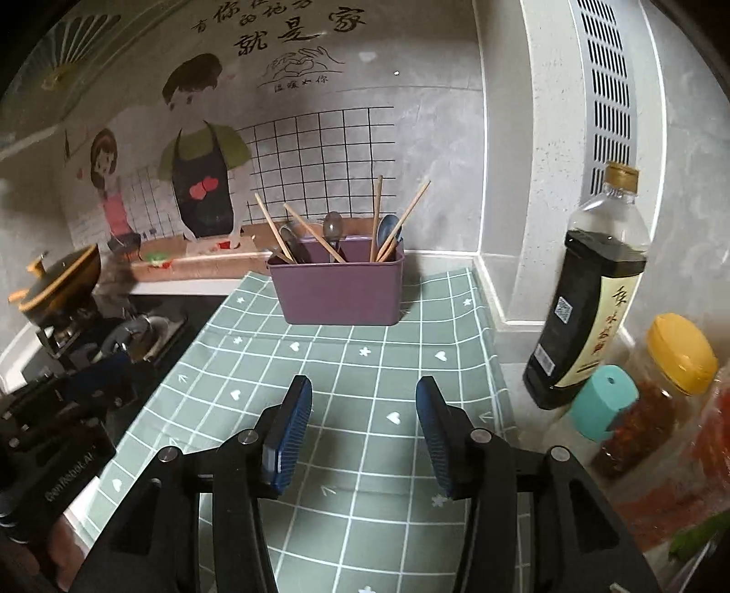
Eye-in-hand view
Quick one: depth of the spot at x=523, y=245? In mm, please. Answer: 258
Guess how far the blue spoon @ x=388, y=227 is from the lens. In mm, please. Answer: 390
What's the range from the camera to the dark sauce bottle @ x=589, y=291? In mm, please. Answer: 180
